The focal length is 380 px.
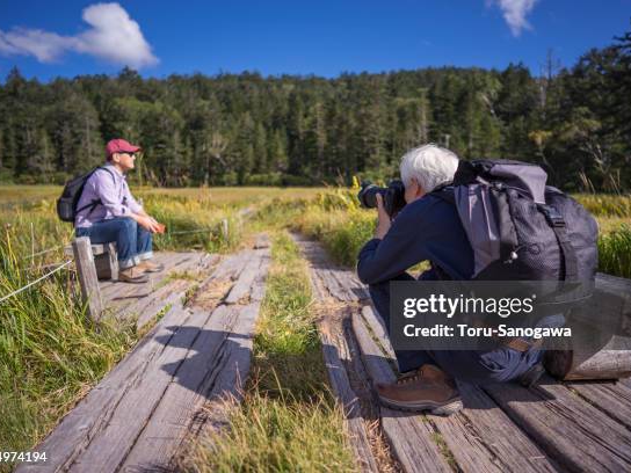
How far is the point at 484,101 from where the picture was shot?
200 feet

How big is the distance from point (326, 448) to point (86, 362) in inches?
62.7

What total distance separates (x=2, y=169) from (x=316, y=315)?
57937 mm

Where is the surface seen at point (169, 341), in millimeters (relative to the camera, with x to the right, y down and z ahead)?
(-974, 703, 2587)

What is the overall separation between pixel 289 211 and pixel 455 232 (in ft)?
41.7

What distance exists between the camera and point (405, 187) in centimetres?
168

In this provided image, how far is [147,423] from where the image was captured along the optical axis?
1691 millimetres

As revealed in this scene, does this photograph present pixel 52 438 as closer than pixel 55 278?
Yes

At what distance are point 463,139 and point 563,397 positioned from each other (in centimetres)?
5476

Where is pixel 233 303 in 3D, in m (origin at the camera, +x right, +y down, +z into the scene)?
(-0.73, 0.60, 3.46)

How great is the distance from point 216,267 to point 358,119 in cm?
4927

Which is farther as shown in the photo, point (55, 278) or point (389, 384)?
point (55, 278)

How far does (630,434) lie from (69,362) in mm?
2665

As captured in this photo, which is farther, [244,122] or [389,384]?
[244,122]

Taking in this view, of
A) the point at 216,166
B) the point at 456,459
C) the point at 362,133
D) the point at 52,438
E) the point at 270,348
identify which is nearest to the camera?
the point at 456,459

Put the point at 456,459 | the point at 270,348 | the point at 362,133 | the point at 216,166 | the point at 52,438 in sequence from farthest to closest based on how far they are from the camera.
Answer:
the point at 216,166 → the point at 362,133 → the point at 270,348 → the point at 52,438 → the point at 456,459

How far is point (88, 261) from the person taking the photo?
2.61 m

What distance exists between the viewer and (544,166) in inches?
68.7

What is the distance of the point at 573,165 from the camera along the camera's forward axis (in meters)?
28.7

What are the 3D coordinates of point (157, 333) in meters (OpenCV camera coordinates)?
(-1.11, 0.68, 2.72)

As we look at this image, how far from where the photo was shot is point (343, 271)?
4.88 m

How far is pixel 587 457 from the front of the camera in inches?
50.1

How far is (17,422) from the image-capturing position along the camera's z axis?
167 cm
